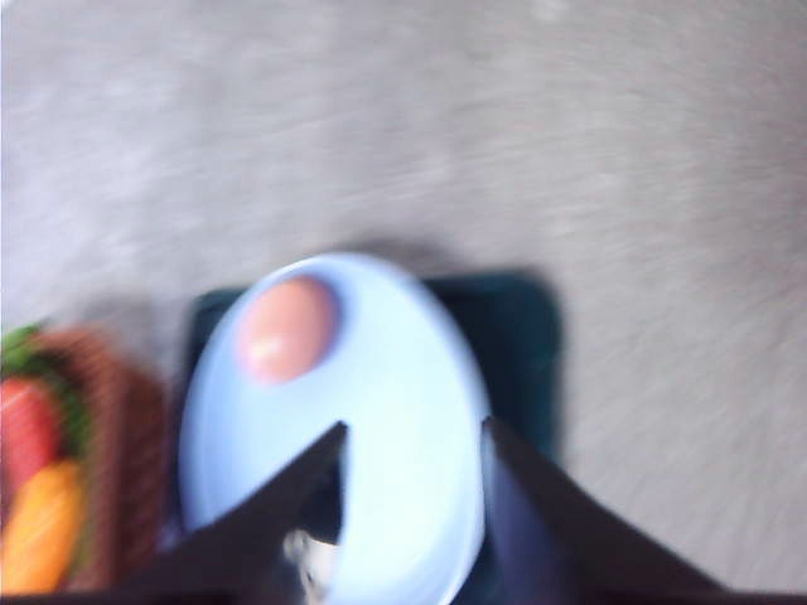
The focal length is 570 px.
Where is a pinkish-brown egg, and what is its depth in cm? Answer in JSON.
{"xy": [286, 328], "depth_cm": 29.6}
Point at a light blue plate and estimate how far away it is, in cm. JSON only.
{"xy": [396, 377], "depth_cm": 29.5}
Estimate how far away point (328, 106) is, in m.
0.365
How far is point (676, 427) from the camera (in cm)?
22.5
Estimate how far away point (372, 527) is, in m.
0.294
